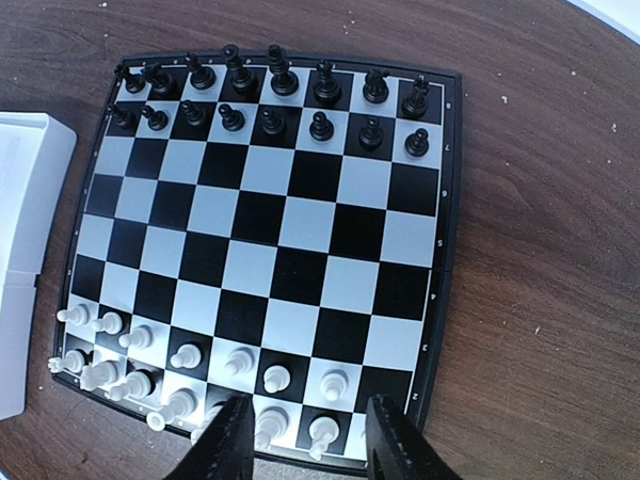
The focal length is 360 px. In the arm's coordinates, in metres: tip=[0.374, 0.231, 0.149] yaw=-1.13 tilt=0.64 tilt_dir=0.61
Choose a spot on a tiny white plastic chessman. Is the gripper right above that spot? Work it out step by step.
Tiny white plastic chessman: pixel (181, 405)
Going straight down, the gripper lands at: (334, 354)
Gap right in the image ≈ -0.096 m
Gap up in the image ≈ -0.037 m
Image right, in the arm's axes = (cos(yaw), sin(yaw)) = (cos(-1.13), sin(-1.13)) = (0.427, -0.904)
Image up, in the arm's axes = (-sin(yaw), cos(yaw)) = (0.904, 0.427)
Move = gap right × image right + gap up × image up = -0.096 × (0.427, -0.904) + (-0.037) × (0.904, 0.427) = (-0.074, 0.071) m
New position = tip + move = (0.374, 0.231) + (-0.074, 0.071) = (0.300, 0.302) m
Distance to move = √((-0.074)² + 0.071²) = 0.103 m
Lined up (within 0.02 m)? 0.103 ≥ 0.02, so no
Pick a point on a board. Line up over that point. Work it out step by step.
Board: pixel (297, 250)
Going straight down, the gripper lands at: (334, 354)
Gap right in the image ≈ -0.022 m
Gap up in the image ≈ 0.064 m
Image right, in the arm's axes = (cos(yaw), sin(yaw)) = (cos(-1.13), sin(-1.13)) = (0.427, -0.904)
Image up, in the arm's axes = (-sin(yaw), cos(yaw)) = (0.904, 0.427)
Move = gap right × image right + gap up × image up = -0.022 × (0.427, -0.904) + 0.064 × (0.904, 0.427) = (0.048, 0.047) m
New position = tip + move = (0.374, 0.231) + (0.048, 0.047) = (0.422, 0.278) m
Distance to move = √(0.048² + 0.047²) = 0.067 m
Already lined up (within 0.02 m)? 0.067 ≥ 0.02, so no
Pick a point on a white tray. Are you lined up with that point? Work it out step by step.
White tray: pixel (13, 155)
Going straight down, the gripper lands at: (334, 354)
Gap right in the image ≈ -0.308 m
Gap up in the image ≈ 0.162 m
Image right, in the arm's axes = (cos(yaw), sin(yaw)) = (cos(-1.13), sin(-1.13)) = (0.427, -0.904)
Image up, in the arm's axes = (-sin(yaw), cos(yaw)) = (0.904, 0.427)
Move = gap right × image right + gap up × image up = -0.308 × (0.427, -0.904) + 0.162 × (0.904, 0.427) = (0.015, 0.348) m
New position = tip + move = (0.374, 0.231) + (0.015, 0.348) = (0.389, 0.579) m
Distance to move = √(0.015² + 0.348²) = 0.348 m
Lined up (within 0.02 m)? 0.348 ≥ 0.02, so no
